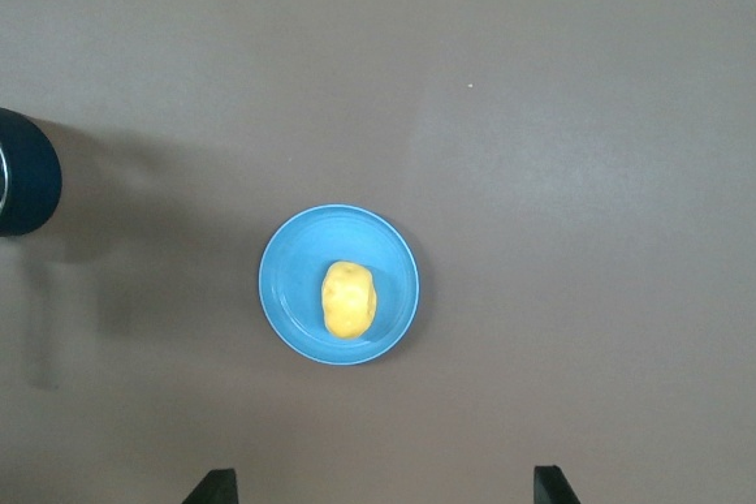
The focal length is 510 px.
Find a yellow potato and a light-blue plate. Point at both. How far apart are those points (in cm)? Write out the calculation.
Yellow potato: pixel (348, 293), depth: about 58.1 cm
Light-blue plate: pixel (325, 235), depth: about 62.1 cm
Offset across the image: about 7.9 cm
Depth offset = 62.1 - 58.1 = 4.0 cm
Distance = sqrt(offset across the image^2 + depth offset^2) = sqrt(7.9^2 + 4.0^2) = 8.9 cm
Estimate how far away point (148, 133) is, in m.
0.623
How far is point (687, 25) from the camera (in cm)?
55.3
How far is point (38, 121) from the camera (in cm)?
63.1
